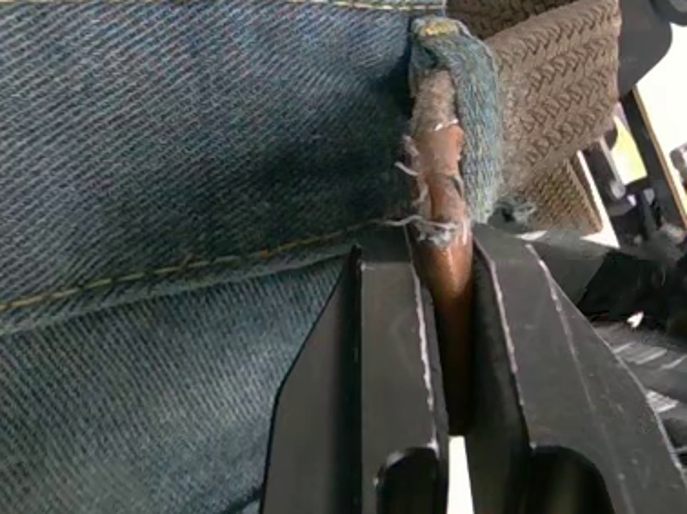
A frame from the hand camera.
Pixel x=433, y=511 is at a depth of 66 millimetres.
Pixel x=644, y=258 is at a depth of 184 millimetres.
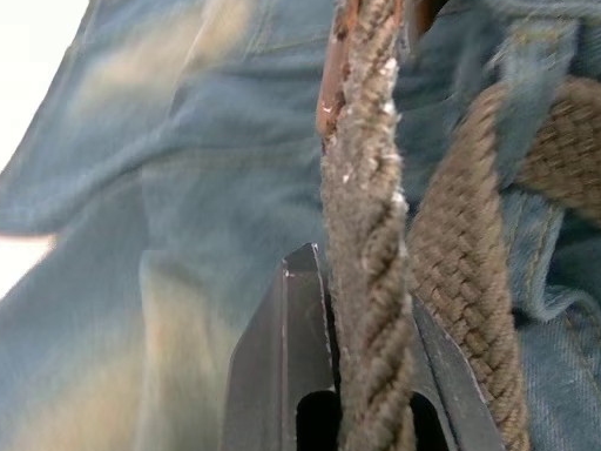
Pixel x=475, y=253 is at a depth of 116 millimetres.
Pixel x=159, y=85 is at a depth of 311 millimetres.
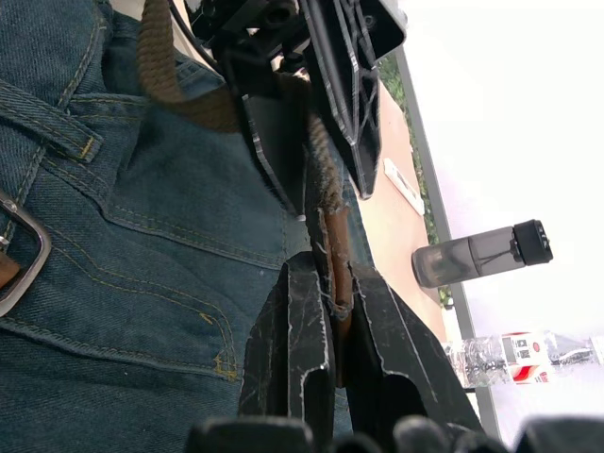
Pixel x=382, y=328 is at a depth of 67 millimetres.
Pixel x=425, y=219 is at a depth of 730 millimetres.
